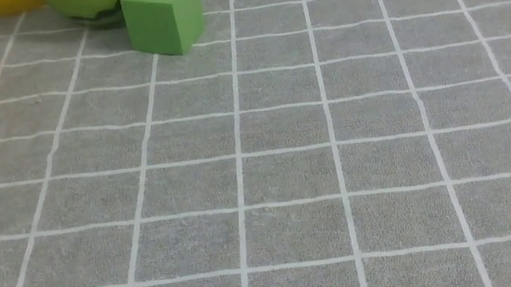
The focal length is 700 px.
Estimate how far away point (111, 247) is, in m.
0.31
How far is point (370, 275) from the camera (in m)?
0.29
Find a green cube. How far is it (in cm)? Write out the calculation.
Pixel: (162, 2)
Edges: (123, 15), (203, 15)
Size in pixels = 203 - 123 = 80 px
Real size: about 4.9 cm
Depth = focal length * real size / size in pixels = 700 * 4.9 / 80 = 42.9 cm
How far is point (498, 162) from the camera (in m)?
0.33
